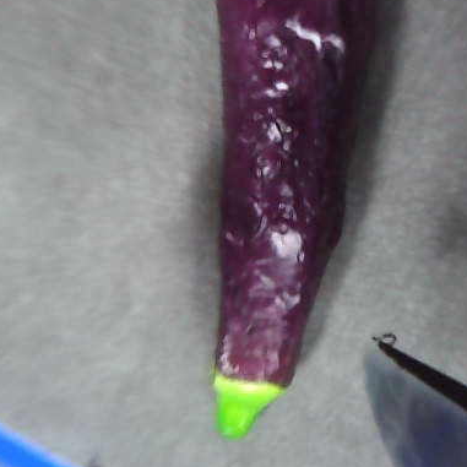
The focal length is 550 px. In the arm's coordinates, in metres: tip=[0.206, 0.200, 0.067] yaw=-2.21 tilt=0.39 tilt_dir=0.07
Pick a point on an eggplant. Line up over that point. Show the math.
Eggplant: pixel (296, 10)
Going straight down, the gripper lands at: (221, 308)
Error right in the picture ≈ 0.024 m
Error up in the picture ≈ 0.083 m
Picture right, in the arm's axes = (cos(yaw), sin(yaw)) = (cos(-2.21), sin(-2.21)) = (-0.597, -0.803)
Picture up, in the arm's axes = (-sin(yaw), cos(yaw)) = (0.803, -0.597)
Move = error right × picture right + error up × picture up = 0.024 × (-0.597, -0.803) + 0.083 × (0.803, -0.597) = (0.052, -0.069) m
Target = tip + move = (0.206, 0.200) + (0.052, -0.069) = (0.258, 0.131) m
Distance to move = √(0.052² + (-0.069)²) = 0.086 m
Lined up already (within 0.02 m)? 0.086 ≥ 0.02, so no
